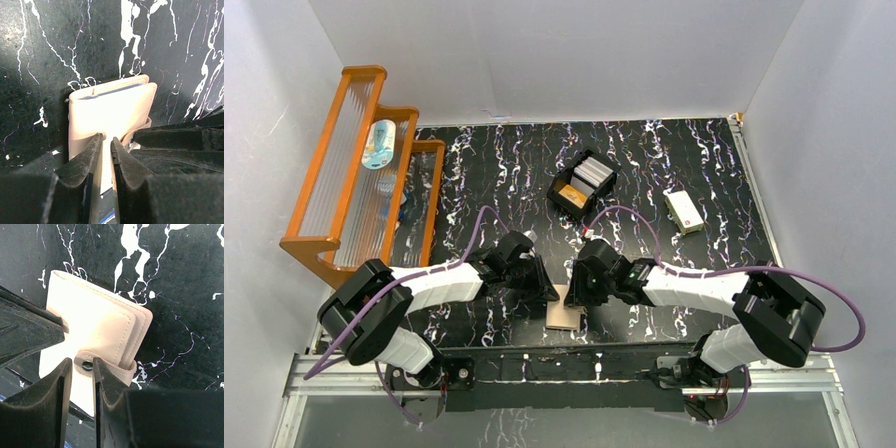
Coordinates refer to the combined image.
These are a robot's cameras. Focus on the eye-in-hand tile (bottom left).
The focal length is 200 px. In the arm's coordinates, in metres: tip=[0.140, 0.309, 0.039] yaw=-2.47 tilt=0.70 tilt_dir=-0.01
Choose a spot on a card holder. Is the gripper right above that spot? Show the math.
Card holder: pixel (99, 317)
Where the gripper would land: (85, 358)
Offset right in the image ≈ 0.009 m
Offset up in the image ≈ 0.034 m
Image right, in the arm's axes = (cos(yaw), sin(yaw)) = (cos(-2.47), sin(-2.47)) = (-0.783, -0.622)
Image up, in the arm's axes = (-sin(yaw), cos(yaw)) = (0.622, -0.783)
Move = offset right · image right + offset up · image up = 0.009 · (-0.783, -0.622) + 0.034 · (0.622, -0.783) = (0.014, -0.032) m
Target = tip + move = (0.140, 0.309) + (0.014, -0.032) = (0.154, 0.277) m
Distance to move = √(0.014² + (-0.032)²) = 0.035 m
Lined up (within 0.02 m)? 0.035 ≥ 0.02, so no
